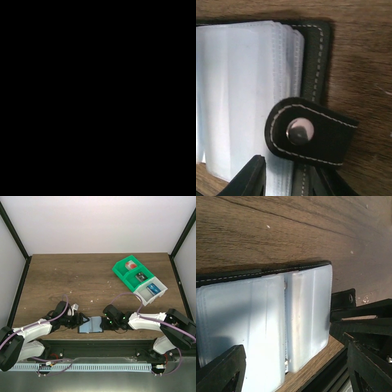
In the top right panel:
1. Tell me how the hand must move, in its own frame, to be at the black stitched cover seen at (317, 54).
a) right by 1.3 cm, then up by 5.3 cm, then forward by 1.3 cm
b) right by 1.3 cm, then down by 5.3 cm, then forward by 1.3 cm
a
